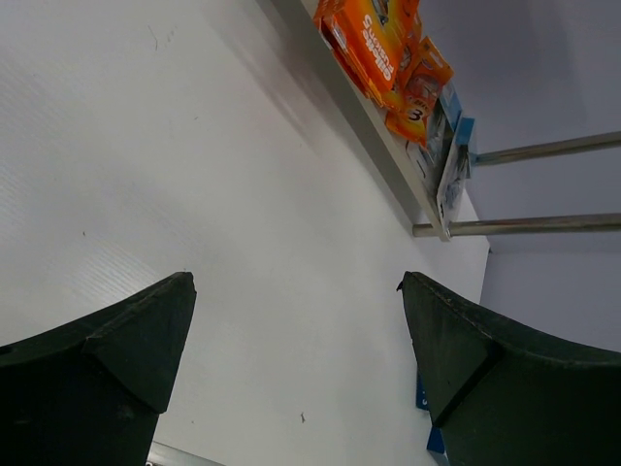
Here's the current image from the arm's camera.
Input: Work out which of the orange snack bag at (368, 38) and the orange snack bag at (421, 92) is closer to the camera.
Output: The orange snack bag at (368, 38).
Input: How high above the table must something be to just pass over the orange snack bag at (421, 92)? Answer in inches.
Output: 3.8 inches.
